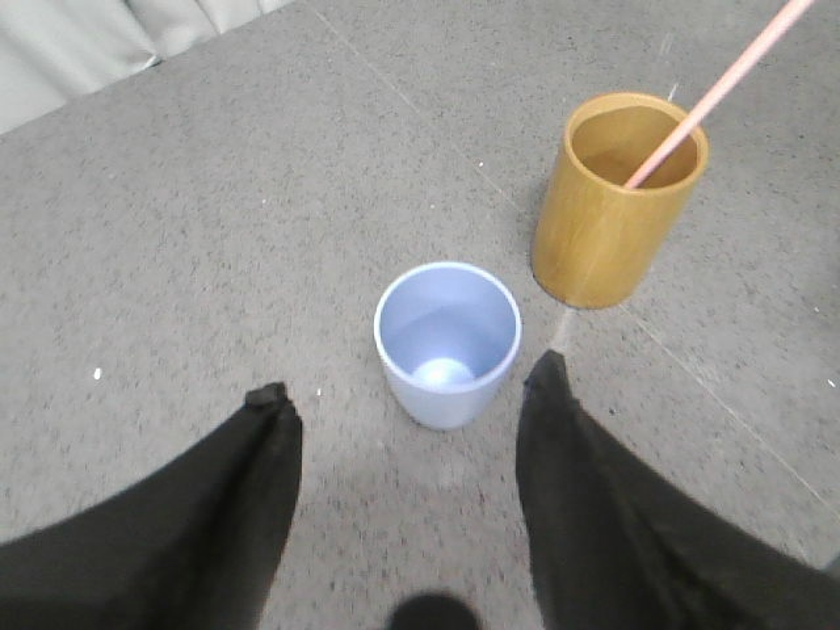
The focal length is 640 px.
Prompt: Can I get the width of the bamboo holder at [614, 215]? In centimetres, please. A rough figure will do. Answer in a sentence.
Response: The bamboo holder at [614, 215] has a width of 8 centimetres.

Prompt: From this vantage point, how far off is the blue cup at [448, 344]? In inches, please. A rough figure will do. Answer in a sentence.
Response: The estimated depth of the blue cup at [448, 344] from the camera is 17 inches.

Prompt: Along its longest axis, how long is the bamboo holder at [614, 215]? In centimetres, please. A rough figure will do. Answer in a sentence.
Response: Measured end to end, the bamboo holder at [614, 215] is approximately 15 centimetres.

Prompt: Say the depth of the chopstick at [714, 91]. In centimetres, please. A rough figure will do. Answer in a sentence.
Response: From the lens, the chopstick at [714, 91] is about 33 centimetres away.

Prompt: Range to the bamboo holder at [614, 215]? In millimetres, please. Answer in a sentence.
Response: From where the picture was taken, the bamboo holder at [614, 215] is about 366 millimetres away.

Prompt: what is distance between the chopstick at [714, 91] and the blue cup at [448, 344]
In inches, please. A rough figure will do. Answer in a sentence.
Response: The chopstick at [714, 91] and the blue cup at [448, 344] sit about 8 inches from each other.

